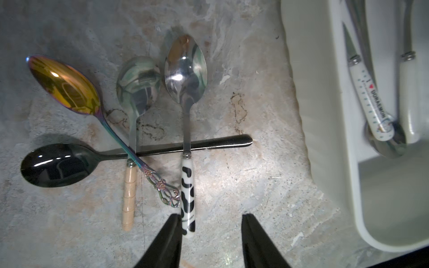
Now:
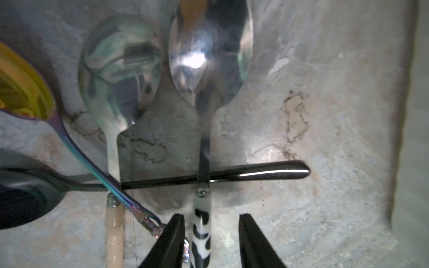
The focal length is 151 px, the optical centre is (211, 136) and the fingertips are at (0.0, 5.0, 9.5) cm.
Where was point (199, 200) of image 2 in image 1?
[185, 161]
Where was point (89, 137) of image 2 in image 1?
[116, 124]
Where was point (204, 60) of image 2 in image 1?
[183, 77]
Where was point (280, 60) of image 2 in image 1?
[225, 76]
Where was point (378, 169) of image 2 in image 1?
[295, 138]
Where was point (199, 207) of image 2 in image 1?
[184, 165]
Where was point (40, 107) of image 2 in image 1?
[93, 105]
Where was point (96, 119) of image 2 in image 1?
[124, 111]
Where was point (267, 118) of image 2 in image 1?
[222, 109]
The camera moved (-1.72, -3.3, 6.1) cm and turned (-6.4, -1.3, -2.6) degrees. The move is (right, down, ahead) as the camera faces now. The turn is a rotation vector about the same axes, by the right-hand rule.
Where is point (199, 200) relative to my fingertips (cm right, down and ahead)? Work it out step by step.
Same point in image 1: (185, 161)
Lens distortion: small
With the camera's turn undone = (185, 161) rotated by (6.4, 1.3, 2.6) degrees = (188, 143)
Disparity in y = 143 − 200 = -57 px
Pixels from centre = 143 − 136 = 7 px
Depth = (focal length × move down − pixels from centre × move ahead) ÷ disparity = (151 × (-3.3) − 7 × 6.1) ÷ (-57) = (-498.3 − 42.7) ÷ (-57) = -541 ÷ (-57) = 9.5 cm
Right of the camera ≈ -0.8 cm
Down from the camera ≈ 3.8 cm
From the fingertips = (right, down, depth) − fingertips = (-0.8, 3.8, 9.5) − (0.0, 5.0, 9.5) = (-0.8, -1.2, 0.0) cm
Is that point where the fingertips would close? maybe
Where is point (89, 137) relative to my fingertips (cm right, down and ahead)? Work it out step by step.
Same point in image 1: (116, 124)
Lens distortion: small
With the camera's turn undone = (116, 124) rotated by (6.4, 1.3, 2.6) degrees = (120, 103)
Disparity in y = 103 − 137 = -34 px
Pixels from centre = 103 − 136 = -33 px
Depth = (focal length × move down − pixels from centre × move ahead) ÷ disparity = (151 × (-3.3) − (-33) × 6.1) ÷ (-34) = (-498.3 − (-201.3)) ÷ (-34) = -297 ÷ (-34) = 8.7 cm
Right of the camera = (x − centre x) × depth ÷ focal length = (89 − 211) × 8.7 ÷ 151 = -7.0 cm
Down from the camera = (y − centre y) × depth ÷ focal length = (137 − 136) × 8.7 ÷ 151 = 0.1 cm
From the fingertips = (right, down, depth) − fingertips = (-7.0, 0.1, 8.7) − (0.0, 5.0, 9.5) = (-7.0, -4.9, -0.8) cm
Is that point where the fingertips would close? no
